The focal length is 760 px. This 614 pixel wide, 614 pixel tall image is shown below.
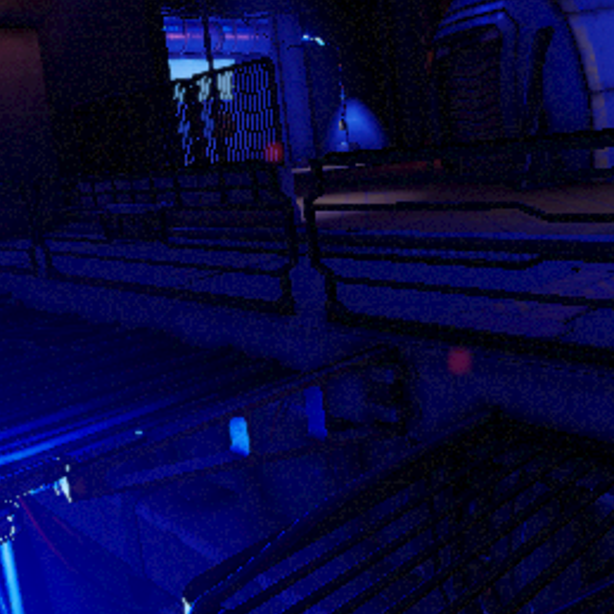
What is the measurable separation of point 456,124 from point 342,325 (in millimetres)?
13390

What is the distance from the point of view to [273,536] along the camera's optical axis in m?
3.56

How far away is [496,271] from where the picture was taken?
7624 mm

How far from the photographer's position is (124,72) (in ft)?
74.2

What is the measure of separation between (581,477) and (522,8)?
12530mm

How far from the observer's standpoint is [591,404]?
4.04m

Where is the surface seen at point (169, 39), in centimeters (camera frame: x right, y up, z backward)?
(-771, 1542, -4255)

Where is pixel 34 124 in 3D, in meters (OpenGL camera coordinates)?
(-6.41, 4.42, -18.12)

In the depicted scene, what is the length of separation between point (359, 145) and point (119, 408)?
3219 cm

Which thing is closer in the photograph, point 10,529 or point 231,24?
point 10,529

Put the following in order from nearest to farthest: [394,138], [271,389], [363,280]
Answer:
1. [271,389]
2. [363,280]
3. [394,138]

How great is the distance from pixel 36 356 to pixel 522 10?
11374 mm

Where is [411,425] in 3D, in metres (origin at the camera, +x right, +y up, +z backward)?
(0.72, -0.77, -5.14)

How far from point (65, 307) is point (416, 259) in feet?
18.0

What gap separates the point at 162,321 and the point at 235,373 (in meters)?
1.79

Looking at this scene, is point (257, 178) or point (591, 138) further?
point (257, 178)

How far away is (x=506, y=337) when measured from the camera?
4.58 m

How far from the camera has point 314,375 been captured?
473cm

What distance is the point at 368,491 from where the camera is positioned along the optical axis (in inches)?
152

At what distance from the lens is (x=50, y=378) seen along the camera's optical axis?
6493 millimetres

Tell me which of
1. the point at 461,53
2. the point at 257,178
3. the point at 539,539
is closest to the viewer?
the point at 539,539

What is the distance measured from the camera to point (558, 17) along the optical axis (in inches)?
534

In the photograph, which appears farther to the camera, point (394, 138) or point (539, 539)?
point (394, 138)
